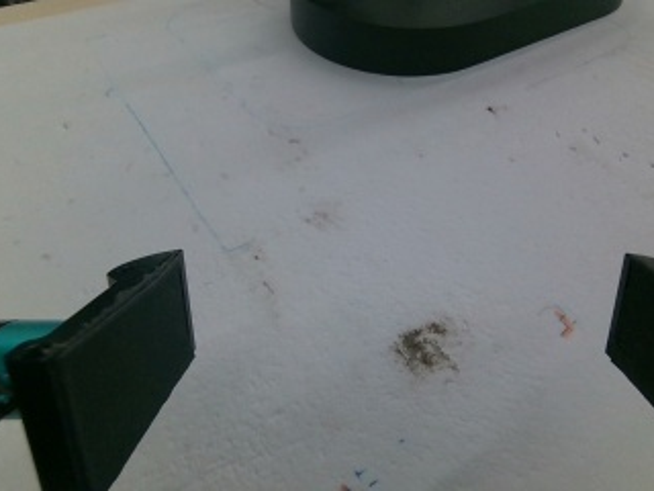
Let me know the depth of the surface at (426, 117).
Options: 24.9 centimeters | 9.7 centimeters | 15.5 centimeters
24.9 centimeters
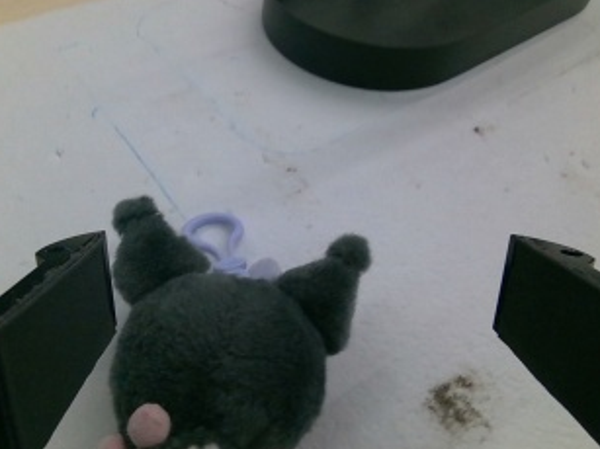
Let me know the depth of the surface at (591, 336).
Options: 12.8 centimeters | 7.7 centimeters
7.7 centimeters
